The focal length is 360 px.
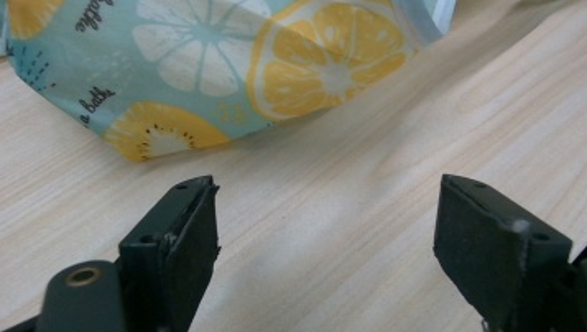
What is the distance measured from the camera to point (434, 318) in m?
0.12

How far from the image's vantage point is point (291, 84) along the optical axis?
0.373ft

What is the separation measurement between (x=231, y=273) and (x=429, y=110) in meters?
0.11

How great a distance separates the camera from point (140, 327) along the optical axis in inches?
2.71

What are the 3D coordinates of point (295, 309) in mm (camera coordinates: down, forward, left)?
(49, 120, -1)

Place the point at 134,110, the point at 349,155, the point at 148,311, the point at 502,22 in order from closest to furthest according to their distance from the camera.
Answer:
1. the point at 148,311
2. the point at 134,110
3. the point at 349,155
4. the point at 502,22

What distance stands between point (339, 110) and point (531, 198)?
8.4cm

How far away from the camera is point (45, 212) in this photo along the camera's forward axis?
0.14 meters

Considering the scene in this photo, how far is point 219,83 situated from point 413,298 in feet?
0.32

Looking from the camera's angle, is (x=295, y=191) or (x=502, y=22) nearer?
(x=295, y=191)

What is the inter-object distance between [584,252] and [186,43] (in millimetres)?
159

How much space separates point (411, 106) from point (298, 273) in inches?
3.49

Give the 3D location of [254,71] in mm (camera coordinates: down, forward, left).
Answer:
(-30, 113, 12)

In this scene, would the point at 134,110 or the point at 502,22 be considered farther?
the point at 502,22

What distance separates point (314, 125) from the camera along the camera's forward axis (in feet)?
0.51

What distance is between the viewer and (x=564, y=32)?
17.7 cm

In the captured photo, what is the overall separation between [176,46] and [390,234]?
97 millimetres

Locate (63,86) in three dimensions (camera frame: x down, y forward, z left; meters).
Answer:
(-0.026, 0.116, 0.074)

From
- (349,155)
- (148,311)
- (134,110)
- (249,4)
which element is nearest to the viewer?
(148,311)

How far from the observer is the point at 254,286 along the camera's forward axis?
12.3 centimetres

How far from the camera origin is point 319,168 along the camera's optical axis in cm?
14.5

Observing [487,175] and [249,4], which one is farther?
[487,175]

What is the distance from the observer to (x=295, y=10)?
104mm
